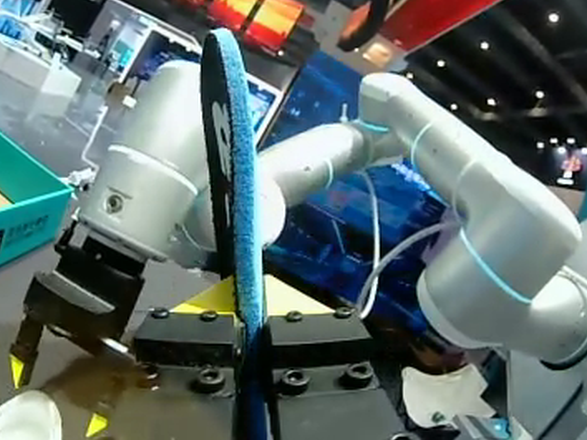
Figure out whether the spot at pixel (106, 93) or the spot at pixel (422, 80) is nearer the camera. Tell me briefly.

That would be the spot at pixel (106, 93).

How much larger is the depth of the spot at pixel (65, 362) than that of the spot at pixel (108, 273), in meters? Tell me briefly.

About 0.17m.

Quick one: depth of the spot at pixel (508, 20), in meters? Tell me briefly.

Somewhere near 4.42m.

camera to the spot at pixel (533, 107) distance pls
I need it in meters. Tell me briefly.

It's roughly 5.99m from the lens.

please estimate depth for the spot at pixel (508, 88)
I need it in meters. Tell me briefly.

It's about 6.00m away.

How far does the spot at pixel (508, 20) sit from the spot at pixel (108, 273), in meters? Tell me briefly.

Somewhere around 6.52m.

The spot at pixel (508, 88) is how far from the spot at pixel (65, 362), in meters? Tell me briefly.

Just about 7.91m.

